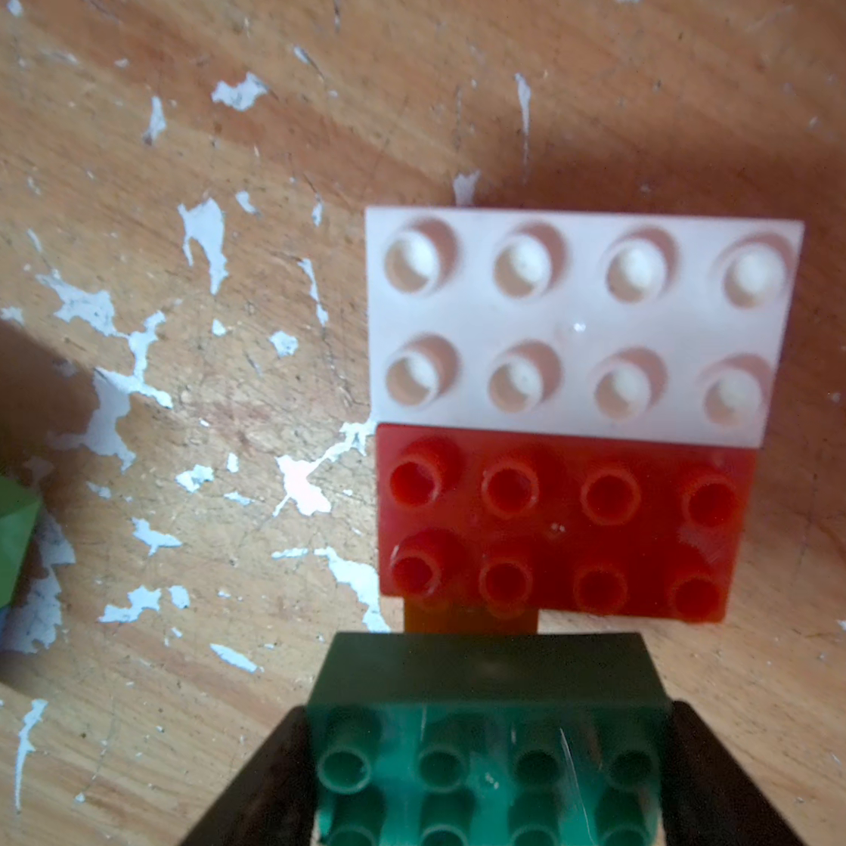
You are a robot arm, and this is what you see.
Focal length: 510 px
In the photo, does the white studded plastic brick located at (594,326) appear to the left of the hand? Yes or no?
No.
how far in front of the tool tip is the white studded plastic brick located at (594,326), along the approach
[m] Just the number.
0.017
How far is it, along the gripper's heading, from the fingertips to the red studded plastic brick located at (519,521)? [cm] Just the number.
1.1
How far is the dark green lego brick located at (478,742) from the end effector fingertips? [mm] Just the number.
11
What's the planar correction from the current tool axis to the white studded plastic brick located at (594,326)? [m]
right 0.015 / up 0.067
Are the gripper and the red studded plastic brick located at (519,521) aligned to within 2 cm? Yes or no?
No.
